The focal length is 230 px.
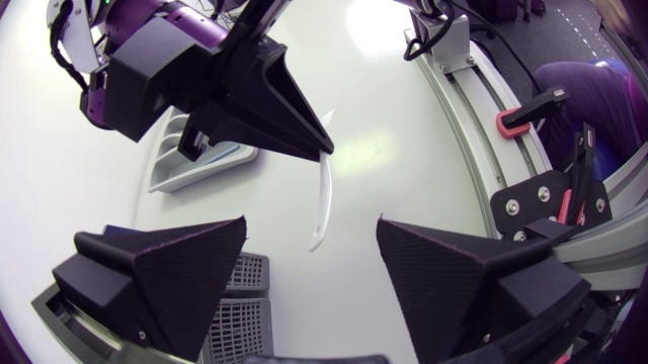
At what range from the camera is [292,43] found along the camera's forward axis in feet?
1.656

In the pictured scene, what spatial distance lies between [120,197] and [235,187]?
55.3 centimetres

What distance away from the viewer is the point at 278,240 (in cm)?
30.1

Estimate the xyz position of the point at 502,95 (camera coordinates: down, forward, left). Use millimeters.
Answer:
(-79, 187, -214)

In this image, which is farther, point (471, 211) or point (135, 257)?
point (471, 211)

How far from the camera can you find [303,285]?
0.842ft

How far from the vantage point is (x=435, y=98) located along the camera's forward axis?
0.272m

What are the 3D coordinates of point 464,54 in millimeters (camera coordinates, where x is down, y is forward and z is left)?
(-142, 223, -192)

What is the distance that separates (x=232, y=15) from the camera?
102.2 cm

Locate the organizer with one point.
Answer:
(192, 166)

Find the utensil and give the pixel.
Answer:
(324, 197)

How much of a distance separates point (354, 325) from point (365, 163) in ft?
0.650

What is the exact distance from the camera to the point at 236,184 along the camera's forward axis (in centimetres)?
38.8

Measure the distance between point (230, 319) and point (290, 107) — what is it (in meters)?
0.227

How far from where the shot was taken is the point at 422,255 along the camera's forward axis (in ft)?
0.208

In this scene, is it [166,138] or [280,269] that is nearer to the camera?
[280,269]

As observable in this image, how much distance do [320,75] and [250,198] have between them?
0.251 m

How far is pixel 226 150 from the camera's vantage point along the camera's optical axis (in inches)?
17.25

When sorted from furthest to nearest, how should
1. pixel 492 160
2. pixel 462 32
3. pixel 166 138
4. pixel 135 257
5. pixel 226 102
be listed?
pixel 166 138
pixel 462 32
pixel 492 160
pixel 226 102
pixel 135 257
